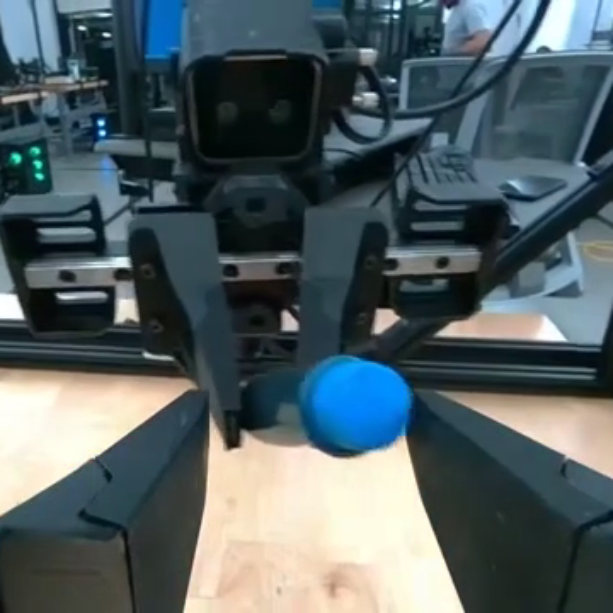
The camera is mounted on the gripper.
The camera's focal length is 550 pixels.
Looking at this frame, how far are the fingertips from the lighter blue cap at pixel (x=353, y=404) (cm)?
1.4 cm.
